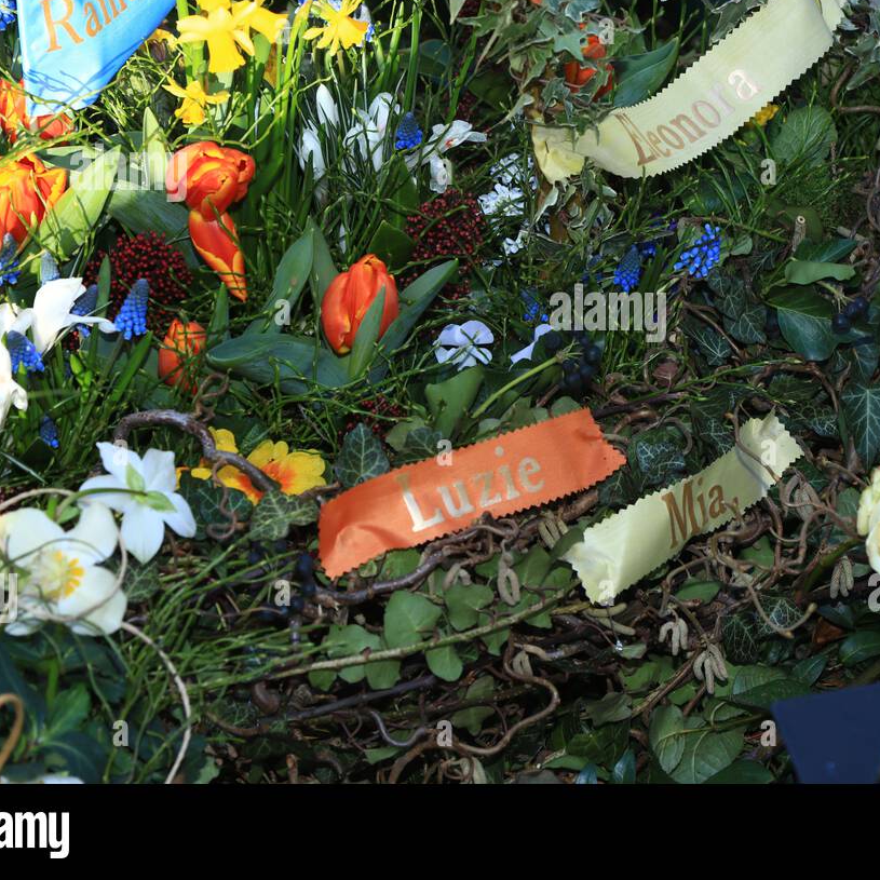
What's the overall length of the orange ribbon located at (463, 490)? Answer: Roughly 16.1 cm at its longest.
